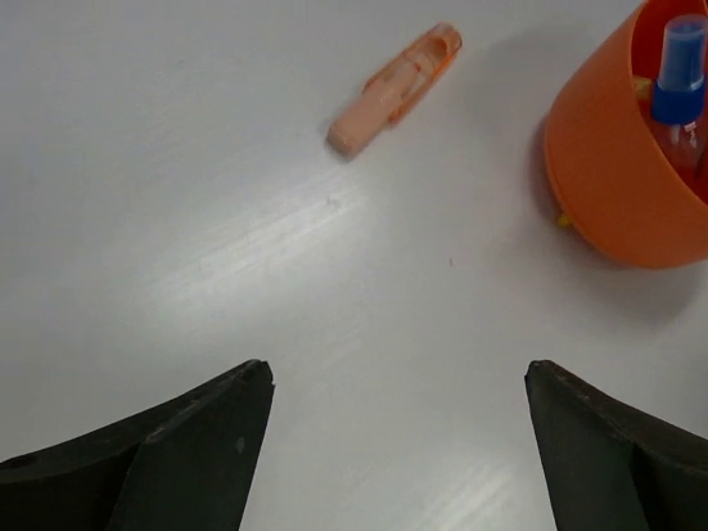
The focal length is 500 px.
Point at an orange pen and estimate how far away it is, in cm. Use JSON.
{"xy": [389, 95], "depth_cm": 28.2}
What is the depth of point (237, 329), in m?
0.239
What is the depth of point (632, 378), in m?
0.322
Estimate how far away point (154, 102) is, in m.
0.246
